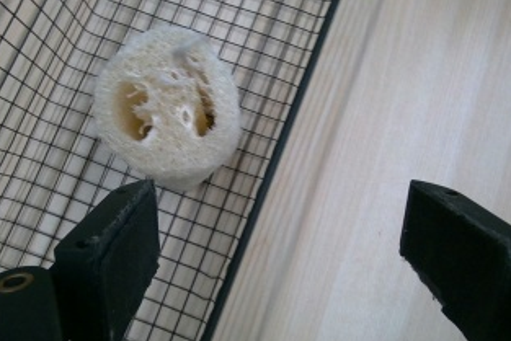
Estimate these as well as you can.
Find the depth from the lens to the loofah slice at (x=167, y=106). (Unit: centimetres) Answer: Approx. 15 centimetres
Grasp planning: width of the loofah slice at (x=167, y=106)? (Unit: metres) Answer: Approx. 0.06 metres
